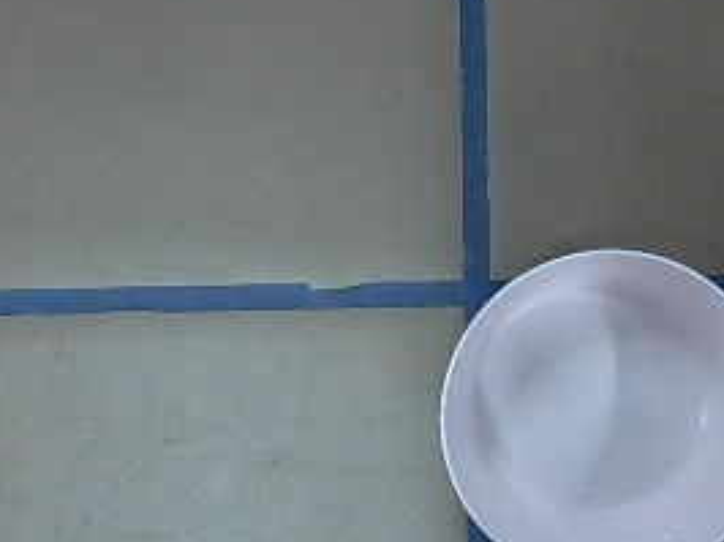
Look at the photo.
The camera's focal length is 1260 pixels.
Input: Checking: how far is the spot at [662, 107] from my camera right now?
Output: The camera is 47.0cm from the spot at [662, 107].
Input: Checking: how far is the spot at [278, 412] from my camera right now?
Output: The camera is 48.7cm from the spot at [278, 412].
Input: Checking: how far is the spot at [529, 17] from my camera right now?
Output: The camera is 47.1cm from the spot at [529, 17].
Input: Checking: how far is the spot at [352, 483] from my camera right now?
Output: The camera is 48.7cm from the spot at [352, 483].
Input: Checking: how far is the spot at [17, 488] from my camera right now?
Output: The camera is 49.6cm from the spot at [17, 488].
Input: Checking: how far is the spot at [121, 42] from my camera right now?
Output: The camera is 48.3cm from the spot at [121, 42].
